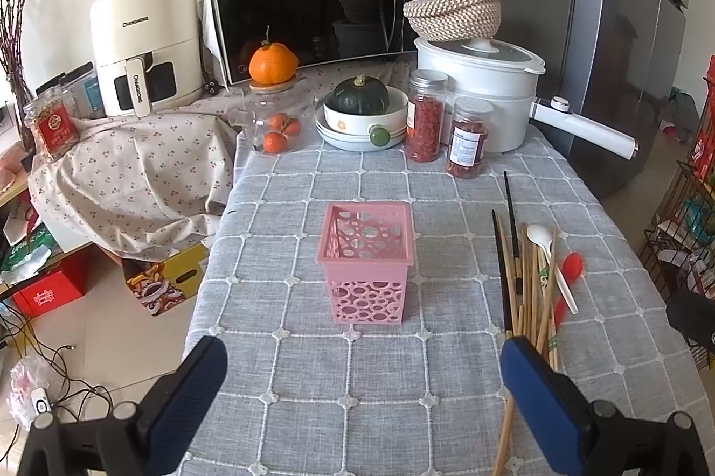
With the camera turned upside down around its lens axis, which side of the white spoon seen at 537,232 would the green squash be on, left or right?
right
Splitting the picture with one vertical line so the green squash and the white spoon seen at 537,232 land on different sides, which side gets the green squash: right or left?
left
